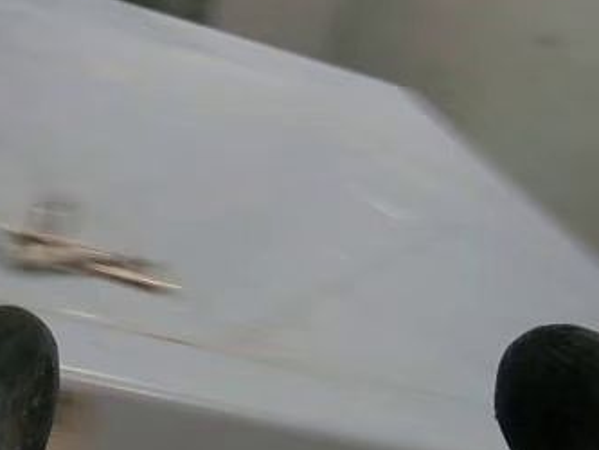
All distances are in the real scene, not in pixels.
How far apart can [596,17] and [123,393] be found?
962 mm

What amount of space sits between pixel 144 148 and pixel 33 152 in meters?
0.082

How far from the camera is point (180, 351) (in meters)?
0.245

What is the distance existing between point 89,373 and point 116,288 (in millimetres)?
56

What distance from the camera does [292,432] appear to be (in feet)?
0.754

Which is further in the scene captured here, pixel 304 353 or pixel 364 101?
pixel 364 101

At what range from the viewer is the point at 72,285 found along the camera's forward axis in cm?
25.9

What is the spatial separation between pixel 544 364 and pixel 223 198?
315 mm

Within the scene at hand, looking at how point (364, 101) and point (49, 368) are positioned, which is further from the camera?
point (364, 101)

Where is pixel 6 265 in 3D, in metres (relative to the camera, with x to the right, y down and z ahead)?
(-0.105, 0.014, 0.255)

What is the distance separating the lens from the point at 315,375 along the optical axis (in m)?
0.263

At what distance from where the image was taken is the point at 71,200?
1.057 ft

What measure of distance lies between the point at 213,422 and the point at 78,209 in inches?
5.38

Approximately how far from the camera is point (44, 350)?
3.63 inches

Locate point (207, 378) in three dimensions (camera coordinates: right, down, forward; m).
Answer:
(-0.030, 0.050, 0.236)

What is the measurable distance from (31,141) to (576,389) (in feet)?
1.109

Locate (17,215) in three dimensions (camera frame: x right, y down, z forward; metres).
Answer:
(-0.114, -0.004, 0.292)

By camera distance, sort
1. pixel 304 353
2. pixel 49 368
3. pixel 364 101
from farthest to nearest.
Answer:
pixel 364 101, pixel 304 353, pixel 49 368

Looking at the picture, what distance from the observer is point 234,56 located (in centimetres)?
81.1

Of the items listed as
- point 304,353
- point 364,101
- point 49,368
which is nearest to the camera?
point 49,368

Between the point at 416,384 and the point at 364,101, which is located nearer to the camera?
the point at 416,384

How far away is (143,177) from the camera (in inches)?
15.08

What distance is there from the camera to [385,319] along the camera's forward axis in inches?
12.83
